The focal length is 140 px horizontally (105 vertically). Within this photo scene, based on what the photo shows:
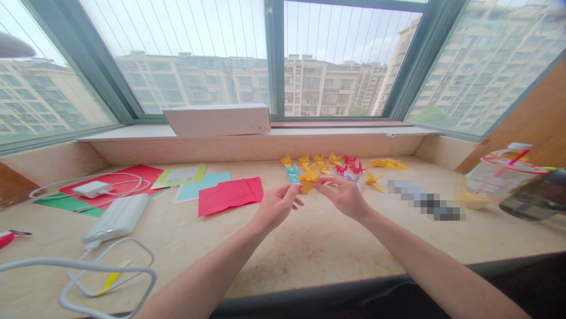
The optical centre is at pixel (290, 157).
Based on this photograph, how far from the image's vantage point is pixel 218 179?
50.6 centimetres

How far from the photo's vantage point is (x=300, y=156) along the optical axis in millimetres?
682

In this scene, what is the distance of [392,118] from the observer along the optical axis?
0.899 metres

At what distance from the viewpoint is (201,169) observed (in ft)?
1.888

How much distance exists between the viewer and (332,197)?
10.97 inches

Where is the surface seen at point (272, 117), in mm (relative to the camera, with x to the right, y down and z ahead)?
(-108, -313, 836)

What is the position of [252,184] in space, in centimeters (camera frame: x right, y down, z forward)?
(-13.3, 12.4, 48.8)

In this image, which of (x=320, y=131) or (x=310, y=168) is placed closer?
(x=310, y=168)

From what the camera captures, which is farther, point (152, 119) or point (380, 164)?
point (152, 119)

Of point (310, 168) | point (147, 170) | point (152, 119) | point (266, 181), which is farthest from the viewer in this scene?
point (152, 119)

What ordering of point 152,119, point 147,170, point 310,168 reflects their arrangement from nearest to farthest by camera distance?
point 310,168 < point 147,170 < point 152,119

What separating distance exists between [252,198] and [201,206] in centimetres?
13.5

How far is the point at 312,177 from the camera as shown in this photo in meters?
0.316

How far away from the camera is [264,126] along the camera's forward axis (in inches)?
22.05

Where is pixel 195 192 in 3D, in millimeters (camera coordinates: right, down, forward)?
(-299, 149, 441)

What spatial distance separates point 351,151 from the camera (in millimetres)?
702

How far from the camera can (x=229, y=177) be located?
52.2 centimetres

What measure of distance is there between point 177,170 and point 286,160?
17.38 inches

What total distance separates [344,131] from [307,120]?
25.6cm

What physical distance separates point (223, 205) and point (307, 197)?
0.241 metres

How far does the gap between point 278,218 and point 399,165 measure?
63.3 cm

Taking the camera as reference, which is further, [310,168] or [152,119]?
[152,119]

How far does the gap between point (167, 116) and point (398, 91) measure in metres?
1.165
